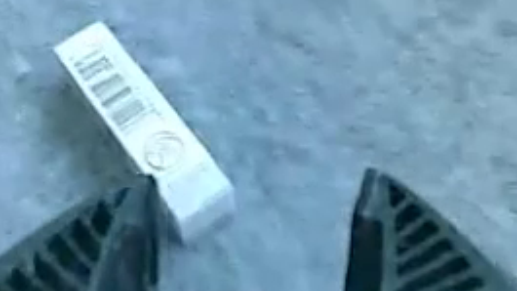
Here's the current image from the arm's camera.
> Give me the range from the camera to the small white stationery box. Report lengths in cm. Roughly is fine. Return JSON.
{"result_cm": 21}
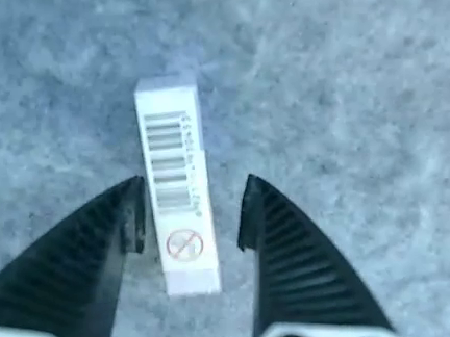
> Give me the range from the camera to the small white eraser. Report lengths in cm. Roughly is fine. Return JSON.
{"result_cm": 12}
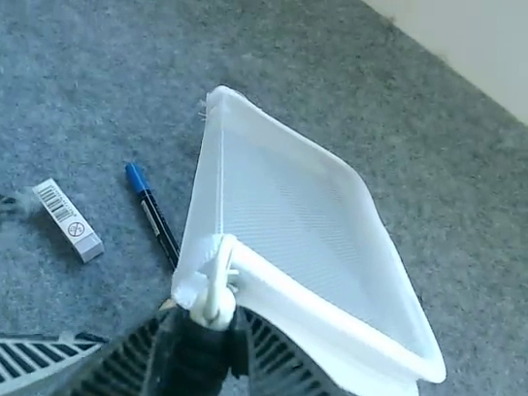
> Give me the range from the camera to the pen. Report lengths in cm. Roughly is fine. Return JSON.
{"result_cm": 30}
